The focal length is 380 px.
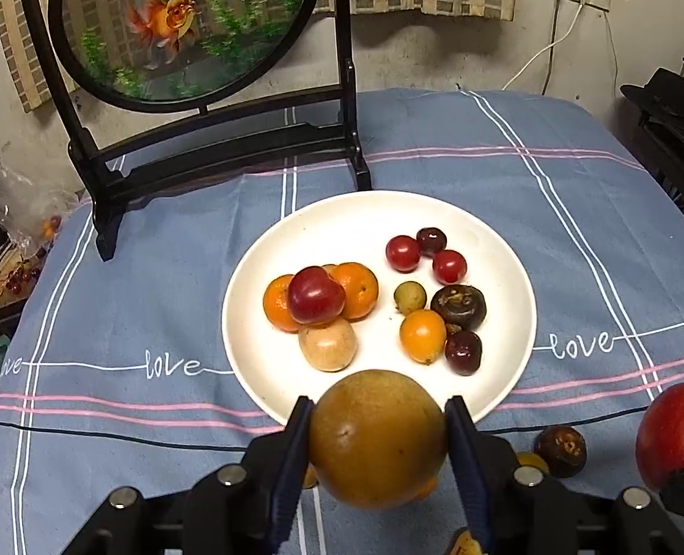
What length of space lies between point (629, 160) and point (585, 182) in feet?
0.52

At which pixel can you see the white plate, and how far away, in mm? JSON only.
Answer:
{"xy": [500, 264], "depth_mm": 315}

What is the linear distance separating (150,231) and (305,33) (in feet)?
2.52

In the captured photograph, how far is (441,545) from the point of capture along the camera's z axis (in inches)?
7.78

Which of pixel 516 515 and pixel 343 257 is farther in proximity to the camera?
pixel 343 257

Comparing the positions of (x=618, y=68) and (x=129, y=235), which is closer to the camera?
(x=129, y=235)

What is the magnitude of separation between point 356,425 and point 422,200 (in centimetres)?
30.3

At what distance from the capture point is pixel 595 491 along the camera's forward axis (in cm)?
19.8

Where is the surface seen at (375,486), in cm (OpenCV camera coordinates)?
(0.8, 5.8, 9.3)

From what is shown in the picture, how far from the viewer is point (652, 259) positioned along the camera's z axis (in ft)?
1.03

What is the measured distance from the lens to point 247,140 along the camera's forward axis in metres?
0.43

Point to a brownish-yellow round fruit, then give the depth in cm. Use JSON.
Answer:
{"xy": [376, 438], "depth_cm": 9.4}

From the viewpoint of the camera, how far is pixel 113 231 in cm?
43.1

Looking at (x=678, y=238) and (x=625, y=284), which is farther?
(x=678, y=238)

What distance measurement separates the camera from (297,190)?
45.0cm

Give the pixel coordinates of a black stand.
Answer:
[181, 12]

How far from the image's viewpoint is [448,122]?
1.641ft

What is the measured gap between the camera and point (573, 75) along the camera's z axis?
930 mm

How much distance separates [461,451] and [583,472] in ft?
0.70

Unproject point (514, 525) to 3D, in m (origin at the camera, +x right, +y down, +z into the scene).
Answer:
(0.034, 0.050, 0.058)
